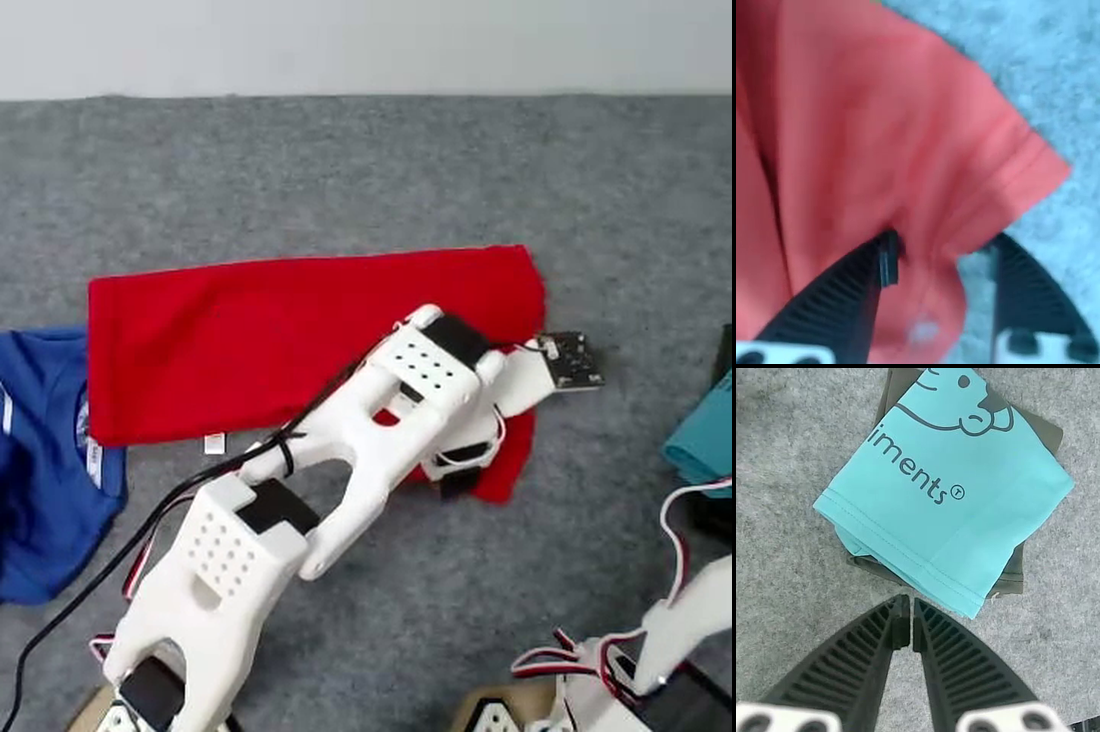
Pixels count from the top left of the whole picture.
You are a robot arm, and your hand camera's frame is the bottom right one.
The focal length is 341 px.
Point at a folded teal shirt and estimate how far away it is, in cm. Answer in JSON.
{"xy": [951, 497], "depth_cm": 26.6}
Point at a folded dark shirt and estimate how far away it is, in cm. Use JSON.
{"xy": [1017, 576], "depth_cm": 30.1}
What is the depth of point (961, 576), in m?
0.25
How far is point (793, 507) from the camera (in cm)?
27.1
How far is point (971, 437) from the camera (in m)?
0.27
